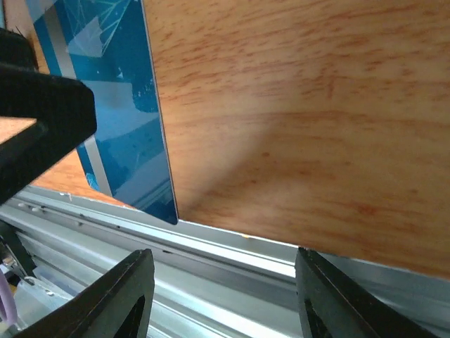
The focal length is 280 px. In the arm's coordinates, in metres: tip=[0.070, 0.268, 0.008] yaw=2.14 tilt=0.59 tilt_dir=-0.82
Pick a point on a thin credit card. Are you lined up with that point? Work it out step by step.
Thin credit card: at (94, 41)
Spot straight below the gripper: (225, 263)
Gap right in the picture ≈ -0.047 m
Gap up in the picture ≈ 0.068 m
Picture right, in the arm's axes = (cos(yaw), sin(yaw)) = (cos(2.14), sin(2.14)) = (-0.539, 0.842)
Picture up, in the arm's axes = (-sin(yaw), cos(yaw)) = (-0.842, -0.539)
Move = gap right · picture right + gap up · picture up = -0.047 · (-0.539, 0.842) + 0.068 · (-0.842, -0.539) = (-0.032, -0.076) m
Goal = tip + move = (0.070, 0.268) + (-0.032, -0.076) = (0.038, 0.192) m
Length of the move = √((-0.032)² + (-0.076)²) = 0.082 m
Lined up (within 0.02 m)? 0.082 ≥ 0.02, so no
